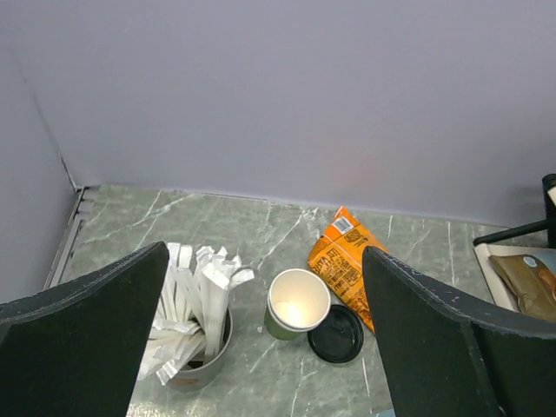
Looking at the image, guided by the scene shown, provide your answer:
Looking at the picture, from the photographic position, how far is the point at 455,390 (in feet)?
0.234

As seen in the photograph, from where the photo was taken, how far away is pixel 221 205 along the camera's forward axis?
0.703 m

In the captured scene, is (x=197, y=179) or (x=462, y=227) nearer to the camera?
(x=197, y=179)

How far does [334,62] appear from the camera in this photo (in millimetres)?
476

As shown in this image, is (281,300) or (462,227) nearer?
(281,300)

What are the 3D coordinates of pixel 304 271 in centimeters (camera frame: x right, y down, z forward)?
(4.1, 9.1, 50.9)

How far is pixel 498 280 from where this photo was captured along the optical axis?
70.3 centimetres

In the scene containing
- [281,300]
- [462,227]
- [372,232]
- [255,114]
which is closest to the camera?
[281,300]

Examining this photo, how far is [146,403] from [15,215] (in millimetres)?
324

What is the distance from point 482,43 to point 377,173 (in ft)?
0.924

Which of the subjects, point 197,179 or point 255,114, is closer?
point 255,114

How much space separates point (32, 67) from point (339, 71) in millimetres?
428

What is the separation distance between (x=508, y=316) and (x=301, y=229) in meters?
0.636

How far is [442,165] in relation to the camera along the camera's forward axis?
0.664 m

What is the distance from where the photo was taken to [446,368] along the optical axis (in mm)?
74

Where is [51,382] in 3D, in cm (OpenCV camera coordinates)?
(-5.0, 3.8, 7.4)

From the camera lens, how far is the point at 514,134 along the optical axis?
599mm

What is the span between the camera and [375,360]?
0.582m

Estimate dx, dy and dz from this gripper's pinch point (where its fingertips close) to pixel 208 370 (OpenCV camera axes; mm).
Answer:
(-78, 181, 271)

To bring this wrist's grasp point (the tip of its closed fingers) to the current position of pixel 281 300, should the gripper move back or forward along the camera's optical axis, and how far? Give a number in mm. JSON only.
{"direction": "forward", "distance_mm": 348}

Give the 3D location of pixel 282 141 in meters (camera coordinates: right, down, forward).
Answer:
(0.010, -0.123, 0.604)

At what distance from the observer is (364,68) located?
0.486m

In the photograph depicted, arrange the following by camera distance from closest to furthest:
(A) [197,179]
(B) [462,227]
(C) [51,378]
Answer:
(C) [51,378]
(A) [197,179]
(B) [462,227]

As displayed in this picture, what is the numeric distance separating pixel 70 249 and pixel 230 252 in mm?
282

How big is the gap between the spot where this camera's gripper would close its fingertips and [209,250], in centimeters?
25.1

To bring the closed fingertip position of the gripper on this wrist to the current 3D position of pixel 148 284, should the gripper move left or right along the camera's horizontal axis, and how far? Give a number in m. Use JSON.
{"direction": "left", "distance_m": 0.042}
